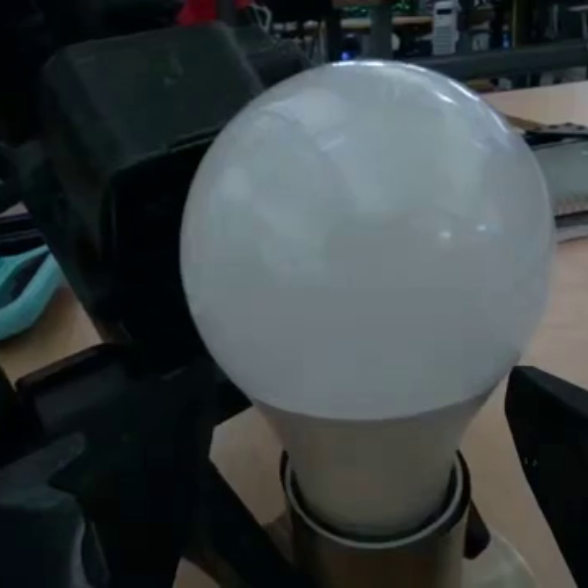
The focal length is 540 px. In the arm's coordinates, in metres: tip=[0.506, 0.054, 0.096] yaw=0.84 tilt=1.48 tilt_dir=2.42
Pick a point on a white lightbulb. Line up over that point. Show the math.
White lightbulb: pixel (371, 260)
Spot straight below the gripper: (359, 389)
Gap right in the picture ≈ 0.002 m
Gap up in the picture ≈ -0.025 m, ignoring height (the point only appears above the landing spot because of the viewpoint)
Picture right, in the arm's axes = (cos(yaw), sin(yaw)) = (cos(0.84), sin(0.84)) = (0.667, 0.745)
Picture up, in the arm's axes = (-sin(yaw), cos(yaw)) = (-0.745, 0.667)
Move = gap right × picture right + gap up × picture up = 0.002 × (0.667, 0.745) + (-0.025) × (-0.745, 0.667) = (0.020, -0.015) m
Goal = tip + move = (0.506, 0.054) + (0.020, -0.015) = (0.526, 0.039) m
Distance to move = √(0.020² + (-0.015)²) = 0.025 m
Already lined up (within 0.02 m)? 0.025 ≥ 0.02, so no
